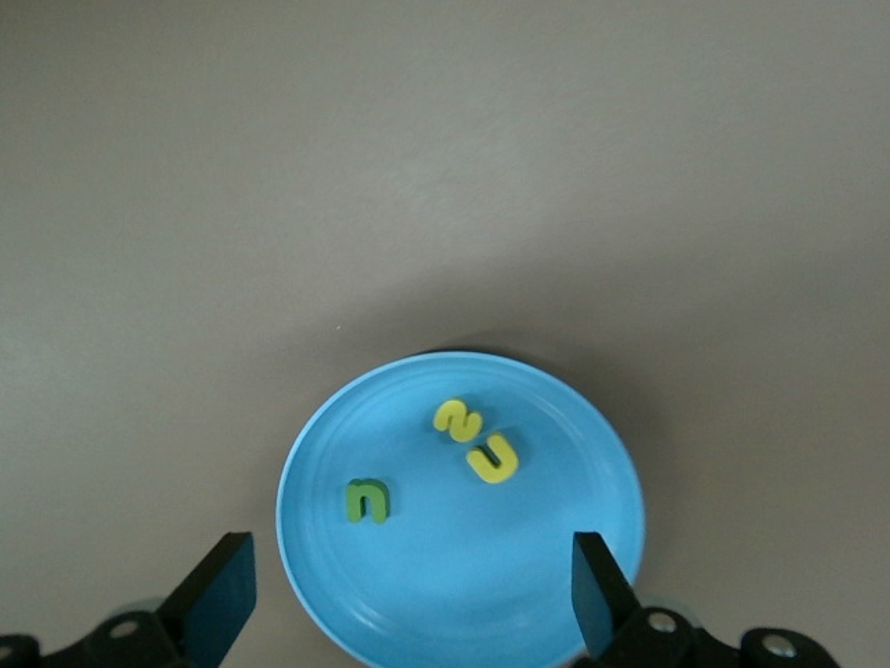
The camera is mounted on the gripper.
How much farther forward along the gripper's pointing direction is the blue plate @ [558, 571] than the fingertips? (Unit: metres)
0.135 m
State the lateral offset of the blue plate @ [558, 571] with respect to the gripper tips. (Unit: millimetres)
72 mm to the right
